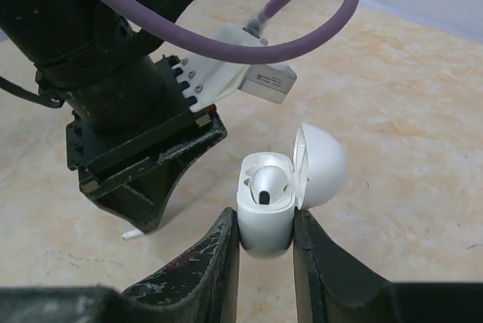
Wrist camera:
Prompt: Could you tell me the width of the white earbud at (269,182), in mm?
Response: 13 mm.

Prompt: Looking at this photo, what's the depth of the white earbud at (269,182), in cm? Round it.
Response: 13 cm.

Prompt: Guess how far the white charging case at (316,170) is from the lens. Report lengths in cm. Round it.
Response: 13 cm.

